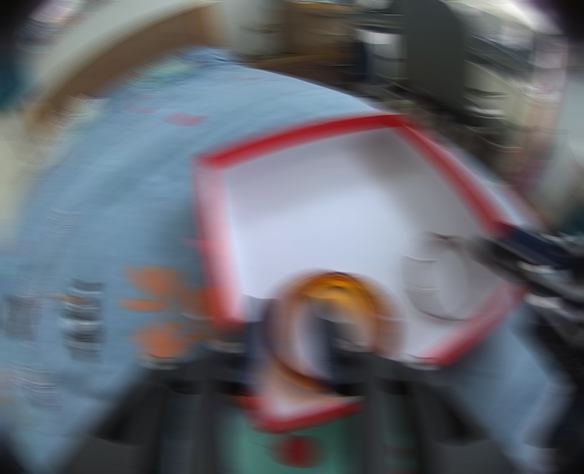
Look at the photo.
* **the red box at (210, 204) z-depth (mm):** 155
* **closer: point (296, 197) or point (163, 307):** point (163, 307)
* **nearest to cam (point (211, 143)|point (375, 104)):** point (211, 143)
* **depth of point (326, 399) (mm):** 105
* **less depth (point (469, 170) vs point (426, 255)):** point (426, 255)
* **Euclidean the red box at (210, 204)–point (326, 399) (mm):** 151
